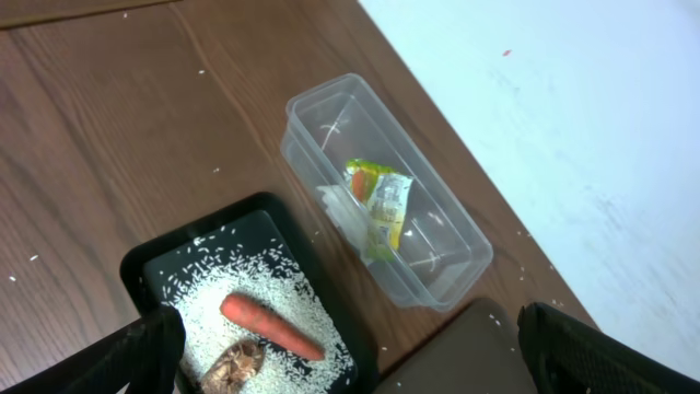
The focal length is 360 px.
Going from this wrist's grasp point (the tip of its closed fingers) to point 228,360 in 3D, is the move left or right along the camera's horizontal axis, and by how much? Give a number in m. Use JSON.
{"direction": "left", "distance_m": 0.132}

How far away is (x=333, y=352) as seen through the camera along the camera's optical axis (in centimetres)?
44.1

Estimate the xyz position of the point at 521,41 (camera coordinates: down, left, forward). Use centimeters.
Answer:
(-23.4, -25.2, 52.6)

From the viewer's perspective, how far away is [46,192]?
38.4cm

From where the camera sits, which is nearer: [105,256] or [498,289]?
[105,256]

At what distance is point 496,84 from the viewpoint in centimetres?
58.5

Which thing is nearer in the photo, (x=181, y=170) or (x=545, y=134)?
(x=181, y=170)

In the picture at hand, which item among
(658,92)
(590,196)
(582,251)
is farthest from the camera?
(582,251)

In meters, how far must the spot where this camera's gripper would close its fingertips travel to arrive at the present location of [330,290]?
0.383

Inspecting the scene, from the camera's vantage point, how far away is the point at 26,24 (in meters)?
0.440

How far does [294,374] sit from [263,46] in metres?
0.487

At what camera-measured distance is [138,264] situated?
380 millimetres

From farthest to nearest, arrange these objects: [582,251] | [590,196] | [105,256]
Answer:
1. [582,251]
2. [590,196]
3. [105,256]

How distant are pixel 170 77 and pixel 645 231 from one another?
722 millimetres

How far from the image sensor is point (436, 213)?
20.39 inches

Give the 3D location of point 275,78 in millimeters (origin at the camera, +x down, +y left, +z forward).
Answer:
(-189, 122, 561)

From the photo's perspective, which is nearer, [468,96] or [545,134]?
[545,134]

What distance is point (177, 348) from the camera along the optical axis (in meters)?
0.093

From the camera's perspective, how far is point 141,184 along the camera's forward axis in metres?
0.426

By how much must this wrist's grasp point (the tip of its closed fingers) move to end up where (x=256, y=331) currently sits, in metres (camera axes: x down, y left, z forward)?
(0.116, 0.106, 0.302)

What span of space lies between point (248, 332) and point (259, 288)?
0.051 metres

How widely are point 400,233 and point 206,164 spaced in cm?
29.4

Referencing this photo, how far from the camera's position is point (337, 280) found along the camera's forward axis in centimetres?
48.1

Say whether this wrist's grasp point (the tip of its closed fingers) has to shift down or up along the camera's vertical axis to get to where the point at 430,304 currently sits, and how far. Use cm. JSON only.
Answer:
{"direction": "down", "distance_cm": 9.4}

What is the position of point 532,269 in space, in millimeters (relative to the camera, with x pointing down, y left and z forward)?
(129, -322, 632)

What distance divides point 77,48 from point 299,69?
0.300 metres

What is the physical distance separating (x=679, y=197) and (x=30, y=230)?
2.570 feet
